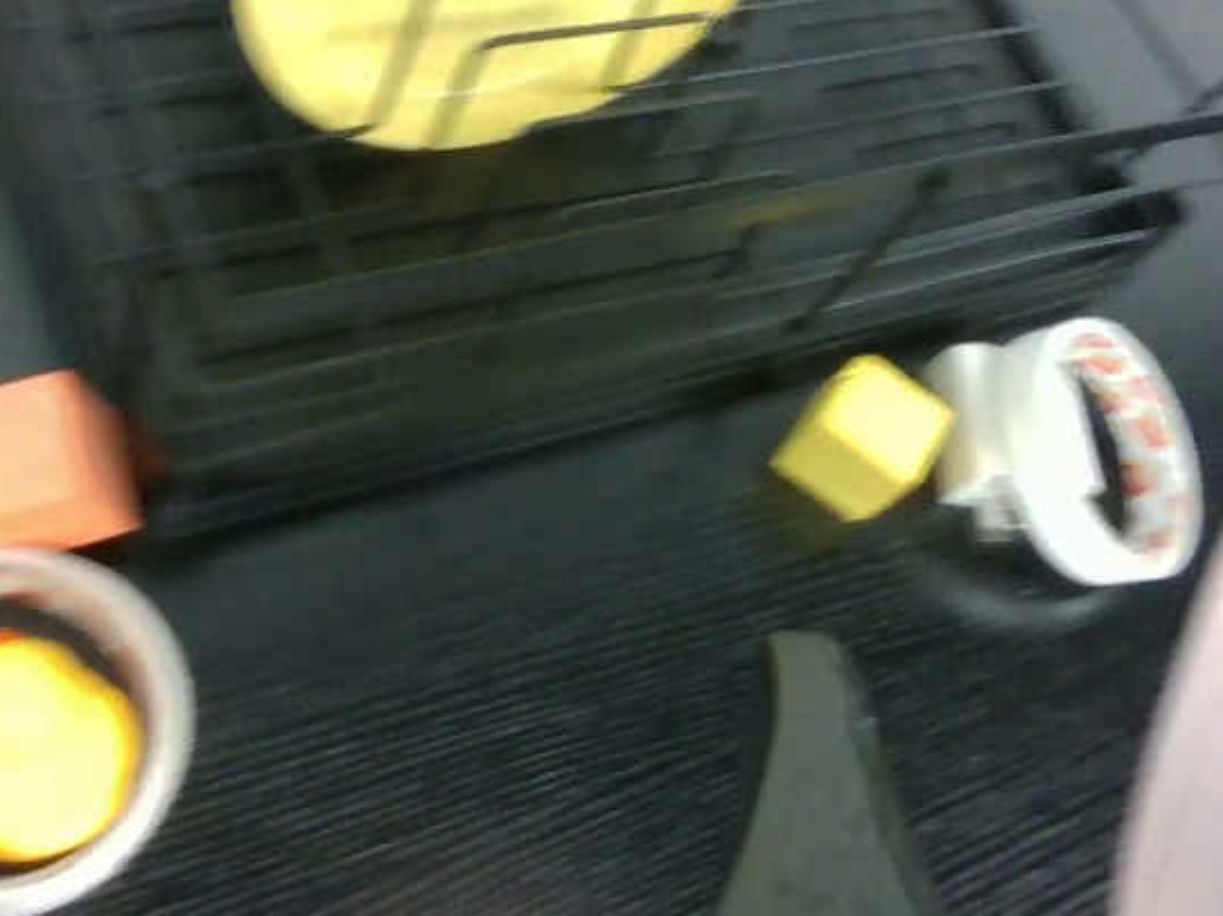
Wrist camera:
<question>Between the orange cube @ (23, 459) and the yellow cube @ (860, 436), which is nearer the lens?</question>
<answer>the orange cube</answer>
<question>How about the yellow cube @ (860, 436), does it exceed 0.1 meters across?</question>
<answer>no</answer>
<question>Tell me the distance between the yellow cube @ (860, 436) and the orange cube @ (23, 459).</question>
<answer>26.8 centimeters</answer>
